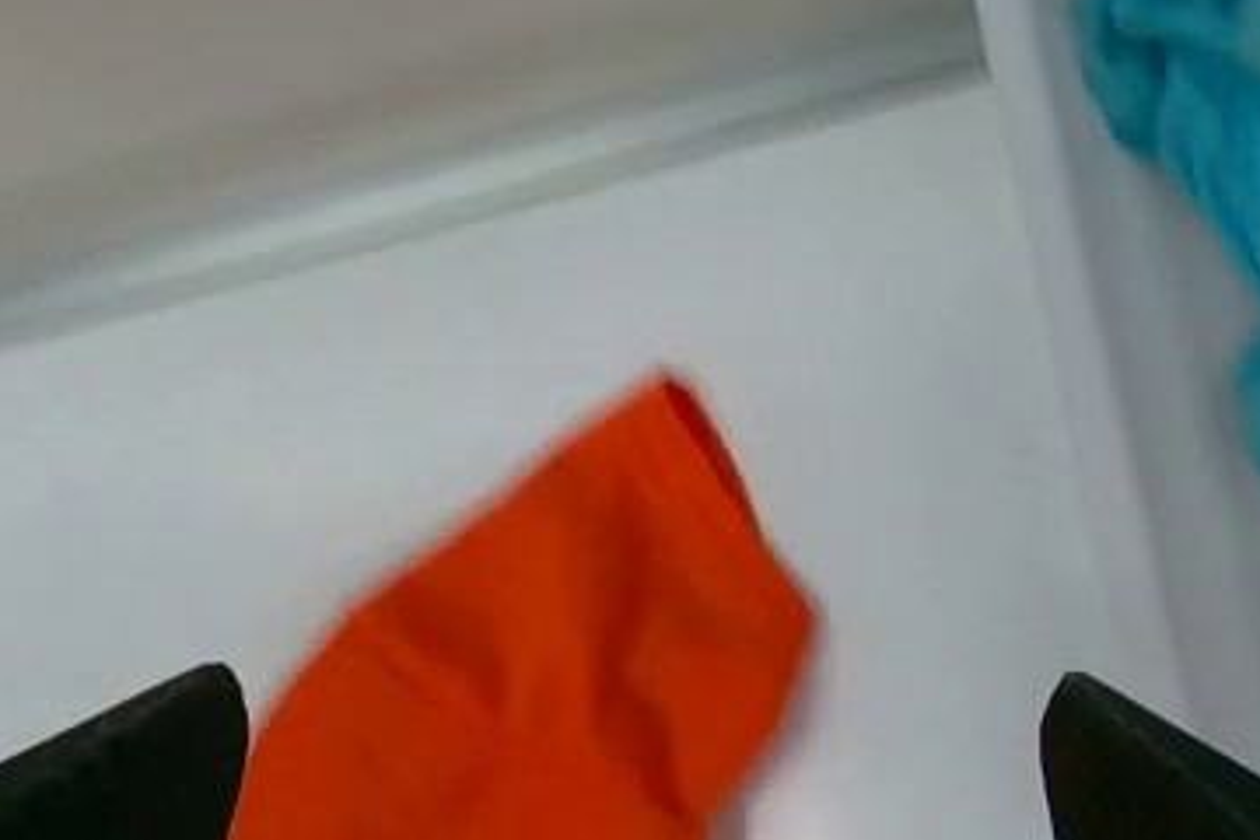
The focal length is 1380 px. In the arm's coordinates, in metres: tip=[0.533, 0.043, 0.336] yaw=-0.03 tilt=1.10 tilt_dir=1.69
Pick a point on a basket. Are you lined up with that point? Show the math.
Basket: pixel (1083, 218)
Spot straight below the gripper: (953, 778)
Offset right in the picture: about 0.051 m
Offset up in the picture: about 0.152 m
Picture right, in the arm's axes = (cos(yaw), sin(yaw)) = (cos(-0.03), sin(-0.03)) = (1.000, -0.030)
Picture up, in the arm's axes = (-sin(yaw), cos(yaw)) = (0.030, 1.000)
Move = offset right * picture right + offset up * picture up = 0.051 * (1.000, -0.030) + 0.152 * (0.030, 1.000) = (0.056, 0.150) m
Target = tip + move = (0.533, 0.043) + (0.056, 0.150) = (0.589, 0.193) m
Length of the move = sqrt(0.056^2 + 0.150^2) = 0.160 m
Lined up (within 0.02 m)? 0.160 >= 0.02, so no
